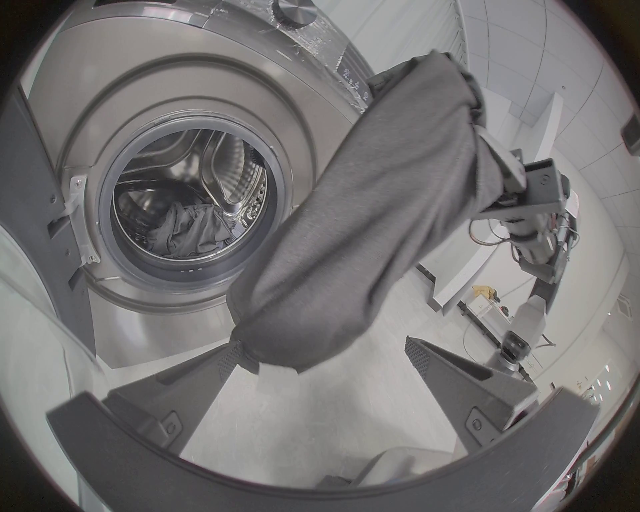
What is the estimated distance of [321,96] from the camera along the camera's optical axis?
21.4 cm

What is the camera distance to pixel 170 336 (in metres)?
0.332

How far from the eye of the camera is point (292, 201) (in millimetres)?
352

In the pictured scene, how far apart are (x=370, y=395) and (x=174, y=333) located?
2.443ft

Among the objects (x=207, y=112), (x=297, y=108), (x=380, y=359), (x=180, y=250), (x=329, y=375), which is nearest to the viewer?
(x=207, y=112)

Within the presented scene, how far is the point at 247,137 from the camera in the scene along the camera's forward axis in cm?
20.3

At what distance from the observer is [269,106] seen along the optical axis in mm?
192

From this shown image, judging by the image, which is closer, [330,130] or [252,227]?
[330,130]

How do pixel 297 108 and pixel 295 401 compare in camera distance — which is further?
pixel 295 401

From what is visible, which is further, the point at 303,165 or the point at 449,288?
the point at 449,288

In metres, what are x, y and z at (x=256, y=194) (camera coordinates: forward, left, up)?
(0.558, 0.217, 0.209)

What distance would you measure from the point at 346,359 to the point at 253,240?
65.3cm

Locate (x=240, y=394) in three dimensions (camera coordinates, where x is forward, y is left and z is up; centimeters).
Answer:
(41.3, 24.1, -42.4)

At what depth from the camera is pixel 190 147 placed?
33.7 cm

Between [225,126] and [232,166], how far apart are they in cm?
37.3

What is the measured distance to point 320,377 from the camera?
579 millimetres

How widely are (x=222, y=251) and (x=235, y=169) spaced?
305 millimetres

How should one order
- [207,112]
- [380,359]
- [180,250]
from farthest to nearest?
[380,359]
[180,250]
[207,112]

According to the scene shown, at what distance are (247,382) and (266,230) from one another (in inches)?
18.98

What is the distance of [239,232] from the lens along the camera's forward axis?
0.443 m

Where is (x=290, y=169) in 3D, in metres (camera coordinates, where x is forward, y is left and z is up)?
(0.296, 0.054, 0.158)

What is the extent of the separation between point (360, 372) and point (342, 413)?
218 millimetres

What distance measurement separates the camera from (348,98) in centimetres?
23.8
